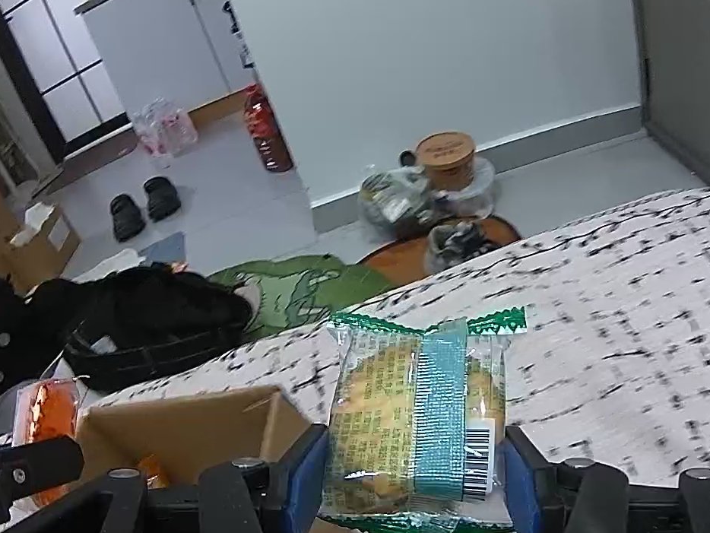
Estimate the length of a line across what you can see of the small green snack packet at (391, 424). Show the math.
Actual size: about 4.3 cm
Edges: (329, 422), (503, 430)
Size in the image = sqrt((503 - 329)^2 + (430 - 422)^2) = 174 px
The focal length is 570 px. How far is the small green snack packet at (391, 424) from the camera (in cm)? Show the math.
Distance from the camera = focal length * actual size / size in the image = 570 * 4.3 / 174 = 14.1 cm
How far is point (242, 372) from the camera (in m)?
0.43
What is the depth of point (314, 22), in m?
1.14
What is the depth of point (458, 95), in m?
1.30
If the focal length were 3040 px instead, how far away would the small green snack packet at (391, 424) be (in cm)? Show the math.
Distance from the camera = focal length * actual size / size in the image = 3040 * 4.3 / 174 = 75.1 cm
